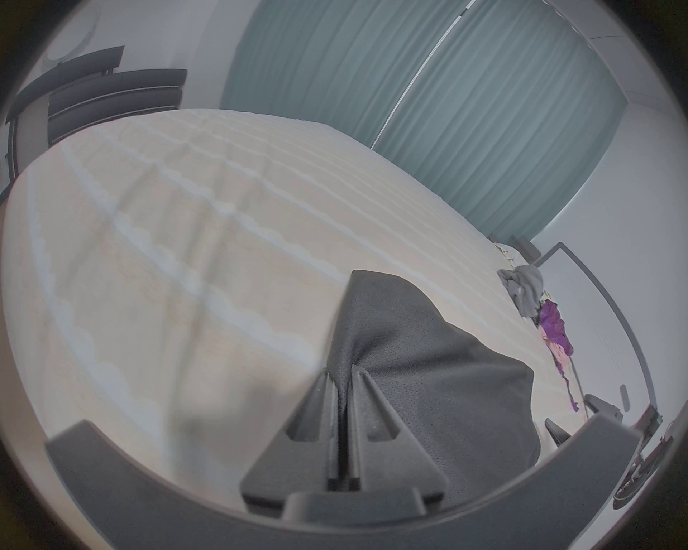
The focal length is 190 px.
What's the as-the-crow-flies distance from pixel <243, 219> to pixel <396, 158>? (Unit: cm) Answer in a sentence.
The distance of pixel <243, 219> from pixel <396, 158> is about 153.6 centimeters.
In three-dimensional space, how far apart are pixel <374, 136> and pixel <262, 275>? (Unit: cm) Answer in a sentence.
The real-world distance between pixel <374, 136> and pixel <262, 275> is approximately 157.0 centimeters.
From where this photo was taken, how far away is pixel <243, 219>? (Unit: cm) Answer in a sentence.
The estimated depth of pixel <243, 219> from the camera is 15.2 centimeters.
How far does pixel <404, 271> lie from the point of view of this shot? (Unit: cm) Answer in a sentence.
The z-distance from the camera to pixel <404, 271> is 22.5 centimeters.
